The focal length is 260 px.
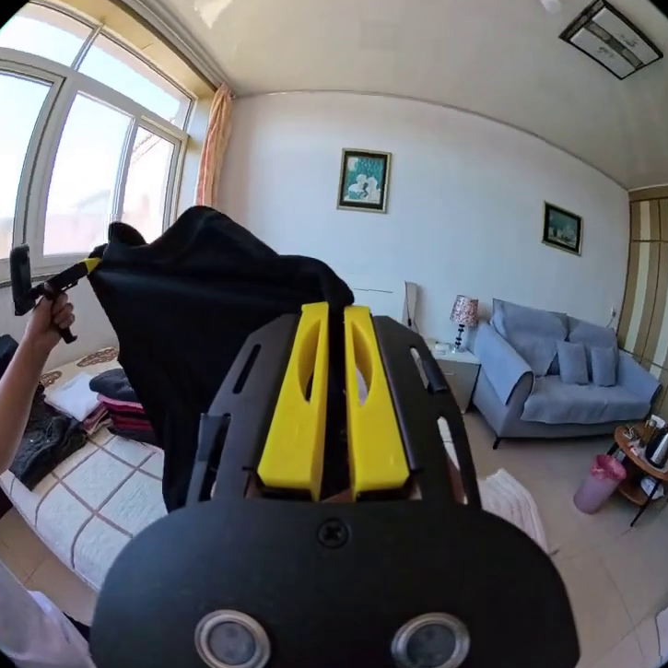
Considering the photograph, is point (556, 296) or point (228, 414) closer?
point (228, 414)

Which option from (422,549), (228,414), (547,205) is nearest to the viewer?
(422,549)

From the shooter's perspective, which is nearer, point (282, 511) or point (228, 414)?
point (282, 511)

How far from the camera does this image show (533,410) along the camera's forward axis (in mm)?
1549

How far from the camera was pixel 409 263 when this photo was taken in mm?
2300

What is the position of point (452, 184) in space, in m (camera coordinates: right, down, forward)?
(1.114, -1.420, 2.054)

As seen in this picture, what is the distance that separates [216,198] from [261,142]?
0.742 metres

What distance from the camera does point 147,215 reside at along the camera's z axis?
6.756 feet

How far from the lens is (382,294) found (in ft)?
7.733

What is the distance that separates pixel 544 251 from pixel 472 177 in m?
1.048

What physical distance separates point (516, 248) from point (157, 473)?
3.039 meters

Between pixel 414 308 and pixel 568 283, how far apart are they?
5.884ft

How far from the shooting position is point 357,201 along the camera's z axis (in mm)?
2233

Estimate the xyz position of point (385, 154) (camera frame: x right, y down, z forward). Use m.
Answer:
(0.477, -1.705, 2.080)

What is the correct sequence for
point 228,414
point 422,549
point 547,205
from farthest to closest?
1. point 547,205
2. point 228,414
3. point 422,549

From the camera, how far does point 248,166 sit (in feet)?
7.375

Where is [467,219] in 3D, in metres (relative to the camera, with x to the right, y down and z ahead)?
(1.258, -1.090, 2.114)

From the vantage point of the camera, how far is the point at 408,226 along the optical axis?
2221 millimetres

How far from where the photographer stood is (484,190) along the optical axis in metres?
2.011

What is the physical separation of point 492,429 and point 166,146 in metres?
4.191

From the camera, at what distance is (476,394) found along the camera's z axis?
6.903 feet

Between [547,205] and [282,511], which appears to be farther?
[547,205]
